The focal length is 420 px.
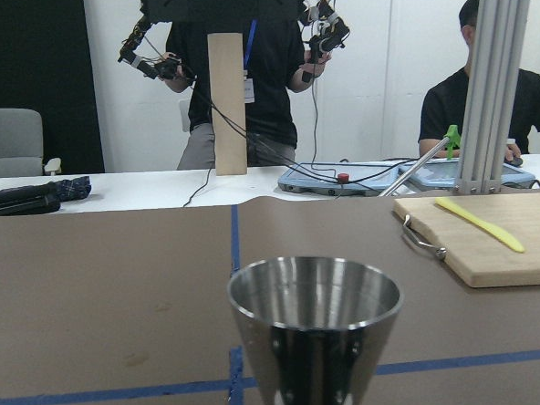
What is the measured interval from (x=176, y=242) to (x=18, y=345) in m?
0.241

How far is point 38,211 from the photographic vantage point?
38.65 inches

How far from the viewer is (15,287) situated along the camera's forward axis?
46.4 cm

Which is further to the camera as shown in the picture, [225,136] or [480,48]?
[225,136]

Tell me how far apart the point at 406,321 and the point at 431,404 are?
0.332 ft

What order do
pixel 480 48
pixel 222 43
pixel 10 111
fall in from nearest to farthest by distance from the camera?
pixel 480 48, pixel 222 43, pixel 10 111

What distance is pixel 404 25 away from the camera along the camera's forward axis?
8.076 feet

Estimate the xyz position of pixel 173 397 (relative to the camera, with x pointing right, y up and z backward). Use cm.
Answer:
(-6.9, -14.0, -30.3)

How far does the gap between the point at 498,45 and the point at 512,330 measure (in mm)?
443

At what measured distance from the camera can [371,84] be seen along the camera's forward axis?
2.541 metres

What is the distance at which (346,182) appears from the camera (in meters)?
1.077

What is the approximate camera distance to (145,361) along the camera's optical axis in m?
0.341

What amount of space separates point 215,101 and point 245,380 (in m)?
0.990

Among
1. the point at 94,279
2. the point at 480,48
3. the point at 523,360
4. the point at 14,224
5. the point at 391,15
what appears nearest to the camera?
the point at 523,360

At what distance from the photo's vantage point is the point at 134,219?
0.671m

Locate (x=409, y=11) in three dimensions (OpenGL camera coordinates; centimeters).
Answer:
(80.1, 110.0, -244.2)

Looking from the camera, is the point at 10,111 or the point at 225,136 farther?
the point at 10,111

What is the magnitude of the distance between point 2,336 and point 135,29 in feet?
3.191

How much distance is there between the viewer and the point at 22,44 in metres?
2.096

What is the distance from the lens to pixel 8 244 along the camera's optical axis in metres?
0.580

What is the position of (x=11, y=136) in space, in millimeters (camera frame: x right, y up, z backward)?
(-1292, 331, -2134)

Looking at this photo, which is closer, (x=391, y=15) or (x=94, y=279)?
(x=94, y=279)

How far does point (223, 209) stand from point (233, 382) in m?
0.419
